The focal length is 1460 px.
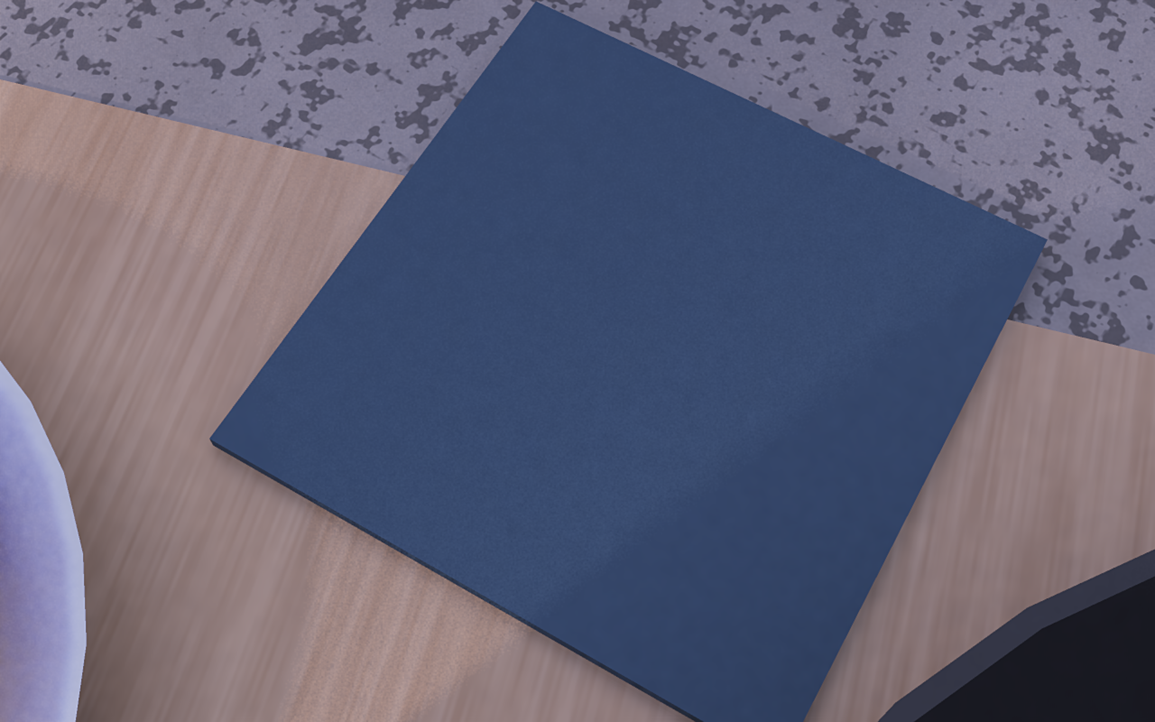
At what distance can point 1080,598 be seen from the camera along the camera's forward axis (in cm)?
18.0

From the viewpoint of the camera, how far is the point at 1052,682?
0.607ft

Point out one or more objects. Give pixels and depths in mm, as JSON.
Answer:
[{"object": "tile", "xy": [641, 368], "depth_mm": 240}]

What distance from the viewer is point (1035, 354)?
0.245 m

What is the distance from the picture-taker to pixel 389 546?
230mm

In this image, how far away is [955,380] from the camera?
0.240m

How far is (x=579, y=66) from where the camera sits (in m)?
0.267

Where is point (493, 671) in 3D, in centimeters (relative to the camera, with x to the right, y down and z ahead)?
(-1.3, 4.7, 22.1)

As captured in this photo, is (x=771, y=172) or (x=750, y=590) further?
(x=771, y=172)

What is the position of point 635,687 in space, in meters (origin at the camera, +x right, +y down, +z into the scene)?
(0.009, 0.049, 0.220)

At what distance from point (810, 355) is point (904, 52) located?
6.9 cm

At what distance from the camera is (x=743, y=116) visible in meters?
0.262

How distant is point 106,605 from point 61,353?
0.149 ft

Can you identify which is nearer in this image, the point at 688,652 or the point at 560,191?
the point at 688,652

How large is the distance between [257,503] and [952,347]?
0.116 m

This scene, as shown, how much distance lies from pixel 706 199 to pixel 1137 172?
79mm

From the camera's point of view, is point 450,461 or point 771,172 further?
point 771,172

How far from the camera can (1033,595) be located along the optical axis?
22.7 centimetres
